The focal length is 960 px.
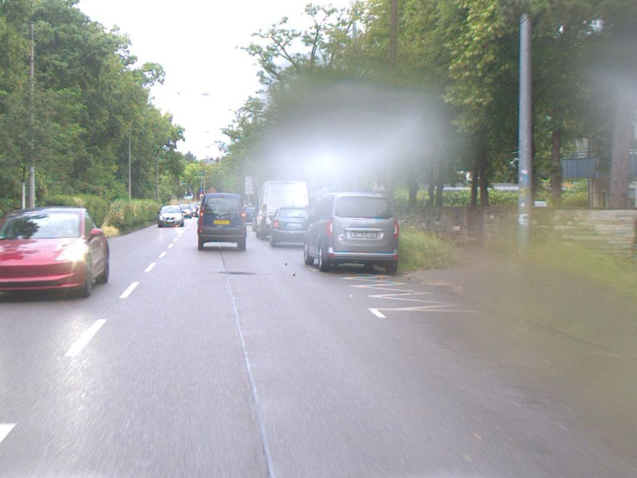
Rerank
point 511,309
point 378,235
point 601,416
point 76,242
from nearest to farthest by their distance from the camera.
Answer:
point 601,416
point 511,309
point 76,242
point 378,235

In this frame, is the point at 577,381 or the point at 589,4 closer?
the point at 577,381

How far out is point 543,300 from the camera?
13.8 metres

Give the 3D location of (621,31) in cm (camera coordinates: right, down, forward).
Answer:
(644, -424, 2099)

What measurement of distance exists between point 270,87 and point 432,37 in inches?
1120

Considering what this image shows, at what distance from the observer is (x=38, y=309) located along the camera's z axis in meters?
13.7

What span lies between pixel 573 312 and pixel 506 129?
21334 mm

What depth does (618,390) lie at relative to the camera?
337 inches

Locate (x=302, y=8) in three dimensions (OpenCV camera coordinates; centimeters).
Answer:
(-91, -1240, 5389)

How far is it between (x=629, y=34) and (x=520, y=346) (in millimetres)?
12027

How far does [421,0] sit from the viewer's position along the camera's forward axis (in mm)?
35883

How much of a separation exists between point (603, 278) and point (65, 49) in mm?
56471

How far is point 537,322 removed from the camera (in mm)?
13386

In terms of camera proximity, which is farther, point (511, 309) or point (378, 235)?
point (378, 235)

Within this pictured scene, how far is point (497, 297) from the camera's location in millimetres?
16665

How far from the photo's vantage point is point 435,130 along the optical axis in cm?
3314

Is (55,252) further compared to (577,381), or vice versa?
(55,252)

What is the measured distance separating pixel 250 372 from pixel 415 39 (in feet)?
90.6

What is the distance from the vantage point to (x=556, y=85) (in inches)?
1025

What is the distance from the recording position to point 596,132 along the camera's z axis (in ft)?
85.5

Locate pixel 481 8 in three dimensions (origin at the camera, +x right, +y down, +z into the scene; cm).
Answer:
(453, -616, 2715)

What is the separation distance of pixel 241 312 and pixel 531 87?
17.8 meters

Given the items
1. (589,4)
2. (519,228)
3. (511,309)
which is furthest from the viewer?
(519,228)
